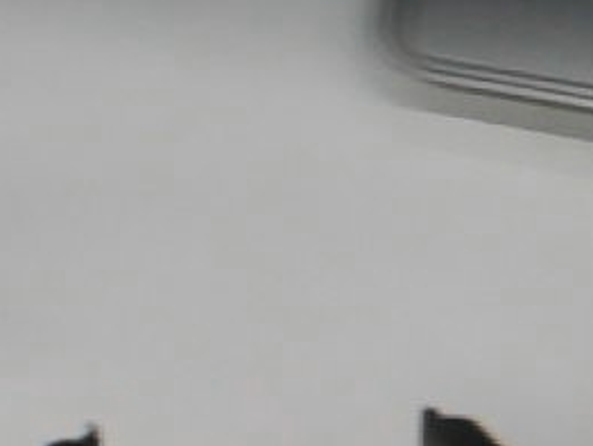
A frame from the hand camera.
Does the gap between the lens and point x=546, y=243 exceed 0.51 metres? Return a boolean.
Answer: false
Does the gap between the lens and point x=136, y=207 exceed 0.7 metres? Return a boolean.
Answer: false
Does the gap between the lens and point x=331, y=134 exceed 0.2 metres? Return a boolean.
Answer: true
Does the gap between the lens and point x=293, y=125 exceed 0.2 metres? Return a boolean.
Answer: true
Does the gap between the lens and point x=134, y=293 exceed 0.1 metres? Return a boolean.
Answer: true
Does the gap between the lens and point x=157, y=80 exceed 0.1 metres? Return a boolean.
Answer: true
